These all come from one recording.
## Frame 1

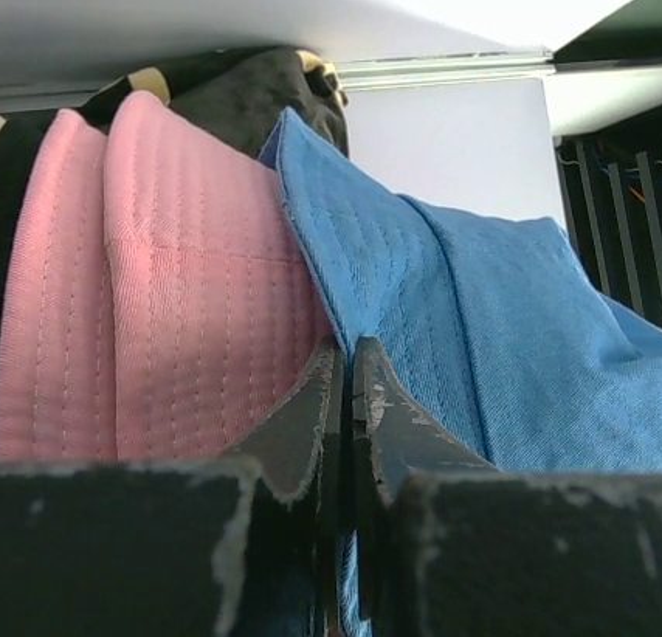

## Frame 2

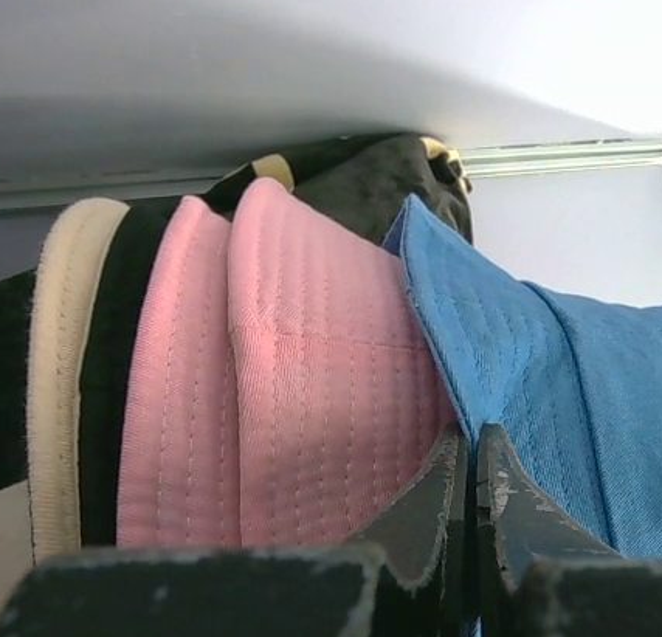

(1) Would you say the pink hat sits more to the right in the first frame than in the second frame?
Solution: no
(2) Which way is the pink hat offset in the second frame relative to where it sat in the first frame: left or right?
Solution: right
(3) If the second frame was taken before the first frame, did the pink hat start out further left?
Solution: no
